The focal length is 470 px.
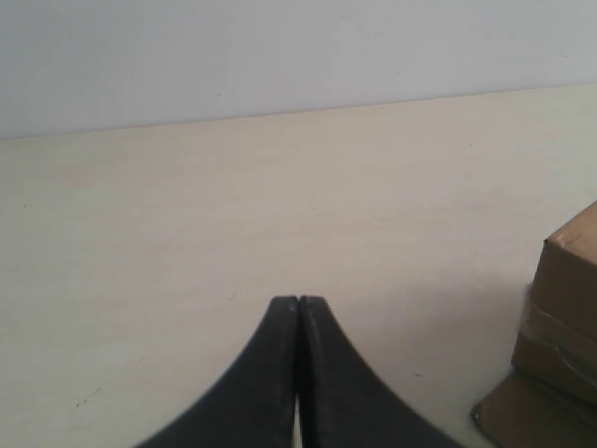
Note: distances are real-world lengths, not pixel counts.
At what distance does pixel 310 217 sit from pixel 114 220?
197 mm

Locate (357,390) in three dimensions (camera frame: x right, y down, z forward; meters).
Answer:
(0.009, 0.026, 0.077)

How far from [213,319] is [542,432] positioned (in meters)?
0.226

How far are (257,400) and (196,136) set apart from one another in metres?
0.581

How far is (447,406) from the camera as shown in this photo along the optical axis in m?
0.298

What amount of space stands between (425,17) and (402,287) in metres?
0.403

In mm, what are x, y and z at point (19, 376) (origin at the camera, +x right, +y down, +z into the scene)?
(-192, 104, 334)

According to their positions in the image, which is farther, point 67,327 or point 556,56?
point 556,56

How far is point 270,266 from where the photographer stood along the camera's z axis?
1.341ft

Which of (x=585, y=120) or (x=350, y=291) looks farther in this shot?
(x=585, y=120)

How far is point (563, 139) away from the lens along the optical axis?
0.561 meters

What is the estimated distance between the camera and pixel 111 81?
61.8cm

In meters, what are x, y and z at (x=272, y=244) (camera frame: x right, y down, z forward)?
(-0.024, 0.019, 0.434)

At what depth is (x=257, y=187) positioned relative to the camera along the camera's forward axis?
20.21 inches

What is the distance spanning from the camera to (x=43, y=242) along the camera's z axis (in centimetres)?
45.5

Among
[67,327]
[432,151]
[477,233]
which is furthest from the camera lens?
[432,151]

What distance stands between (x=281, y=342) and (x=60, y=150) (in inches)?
24.17

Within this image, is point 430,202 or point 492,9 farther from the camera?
point 492,9

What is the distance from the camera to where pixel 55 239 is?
457mm

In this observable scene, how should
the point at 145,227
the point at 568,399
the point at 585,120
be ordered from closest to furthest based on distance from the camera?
1. the point at 568,399
2. the point at 145,227
3. the point at 585,120

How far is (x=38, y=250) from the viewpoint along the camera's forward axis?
17.57 inches

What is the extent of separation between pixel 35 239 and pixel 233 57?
32.7 centimetres

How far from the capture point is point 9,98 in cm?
61.7
